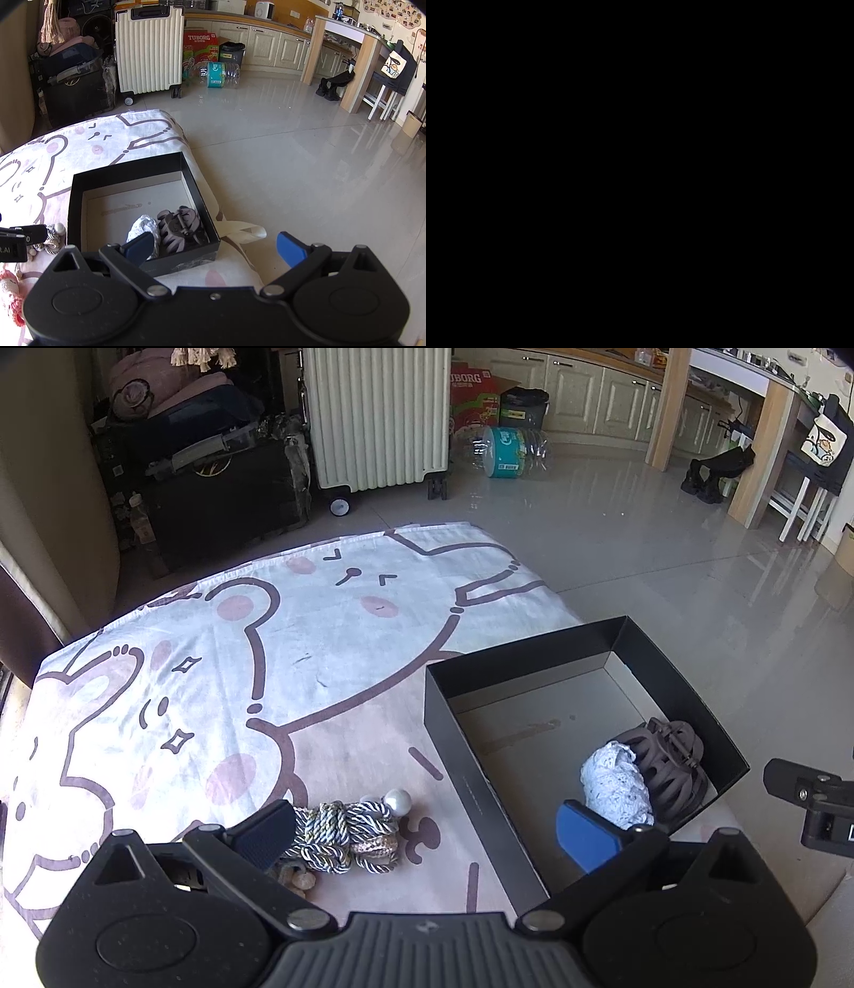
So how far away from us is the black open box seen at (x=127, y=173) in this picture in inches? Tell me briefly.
The black open box seen at (x=127, y=173) lies at roughly 12.5 inches from the camera.
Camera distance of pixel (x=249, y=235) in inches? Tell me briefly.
Seen from the camera, pixel (x=249, y=235) lies at a depth of 12.8 inches.
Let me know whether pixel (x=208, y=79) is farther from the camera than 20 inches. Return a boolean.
True
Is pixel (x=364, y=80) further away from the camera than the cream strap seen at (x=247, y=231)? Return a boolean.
True
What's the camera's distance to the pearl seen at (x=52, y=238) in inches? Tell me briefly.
Seen from the camera, the pearl seen at (x=52, y=238) lies at a depth of 8.9 inches.
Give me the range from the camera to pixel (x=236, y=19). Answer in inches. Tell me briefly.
The distance between the lens and pixel (x=236, y=19) is 45.4 inches.
